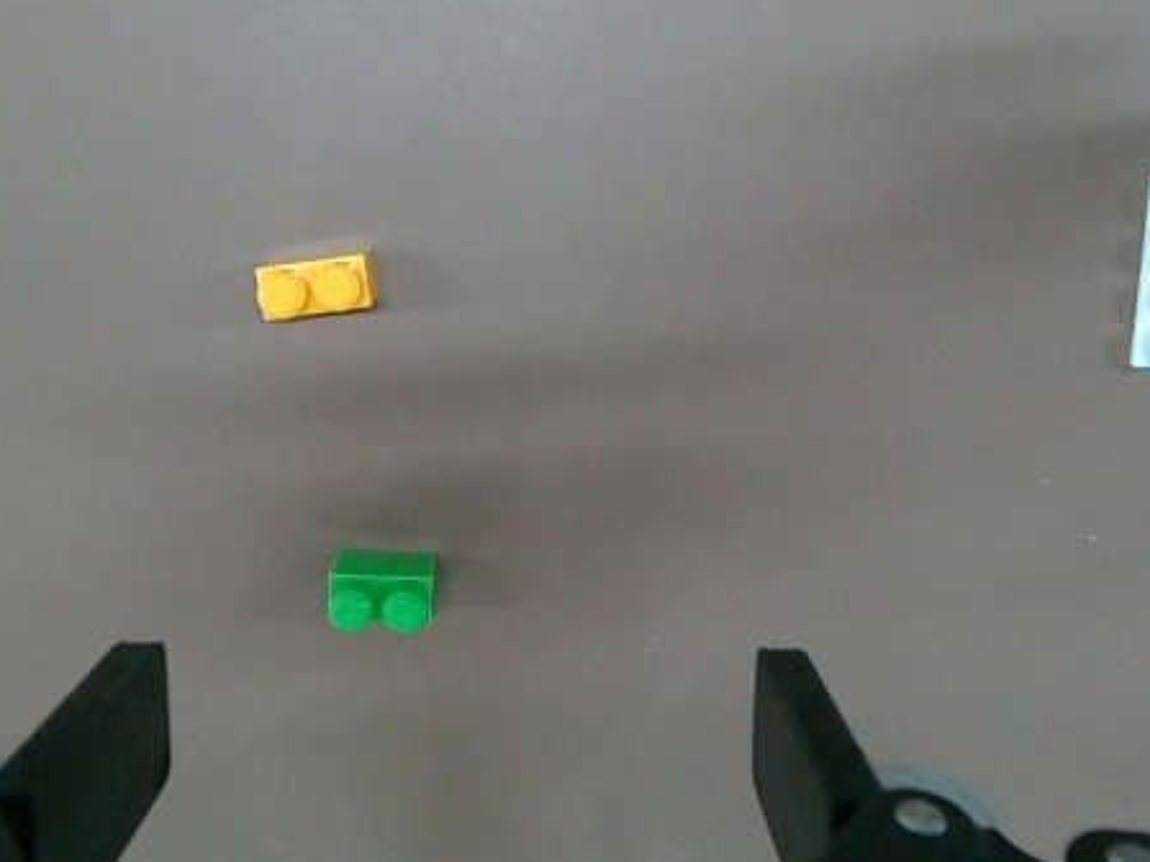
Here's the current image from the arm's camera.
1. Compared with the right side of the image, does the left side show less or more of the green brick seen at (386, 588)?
More
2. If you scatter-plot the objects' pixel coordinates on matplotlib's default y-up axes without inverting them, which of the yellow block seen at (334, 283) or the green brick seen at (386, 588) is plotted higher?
The green brick
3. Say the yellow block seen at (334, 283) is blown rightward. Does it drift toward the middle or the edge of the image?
The middle
